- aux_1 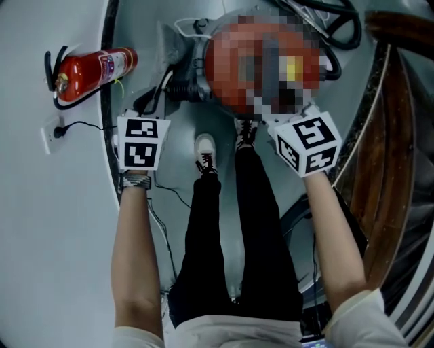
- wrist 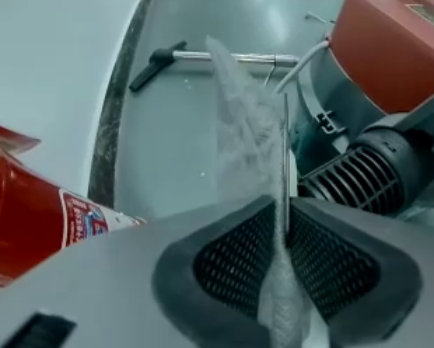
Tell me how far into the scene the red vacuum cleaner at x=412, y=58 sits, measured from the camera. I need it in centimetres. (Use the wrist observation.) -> 8.4 centimeters
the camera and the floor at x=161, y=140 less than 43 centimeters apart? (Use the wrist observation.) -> no
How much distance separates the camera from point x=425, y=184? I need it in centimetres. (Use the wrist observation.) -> 10.2 centimeters
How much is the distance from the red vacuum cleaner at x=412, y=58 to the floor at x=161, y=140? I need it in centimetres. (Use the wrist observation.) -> 58.1 centimeters
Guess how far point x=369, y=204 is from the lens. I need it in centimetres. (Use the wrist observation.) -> 10.3 centimeters
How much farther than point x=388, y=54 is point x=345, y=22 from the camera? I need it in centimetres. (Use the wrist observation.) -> 2.6 centimeters
